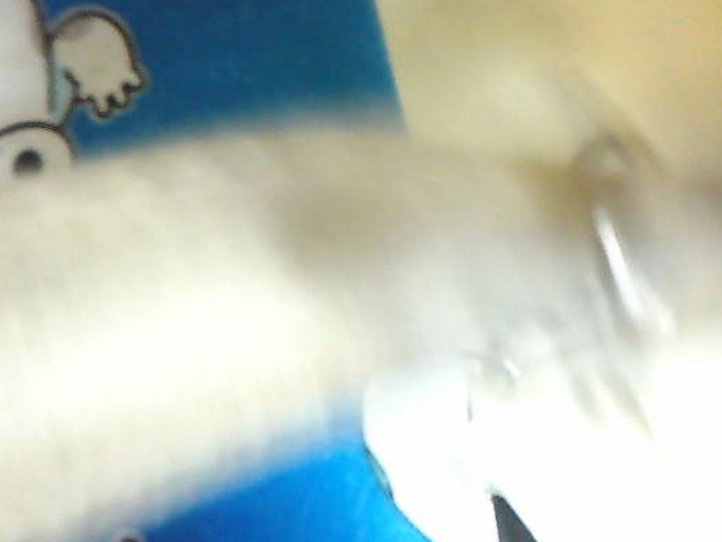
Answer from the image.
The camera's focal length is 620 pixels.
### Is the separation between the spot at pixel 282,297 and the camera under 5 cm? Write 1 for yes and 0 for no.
0

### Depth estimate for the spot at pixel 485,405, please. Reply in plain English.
I'd say 11.9 cm.

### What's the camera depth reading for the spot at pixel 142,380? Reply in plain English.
Around 9.6 cm.

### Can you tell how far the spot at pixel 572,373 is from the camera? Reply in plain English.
Depth: 12.5 cm.

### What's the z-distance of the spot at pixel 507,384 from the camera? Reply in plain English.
I'd say 12.1 cm.

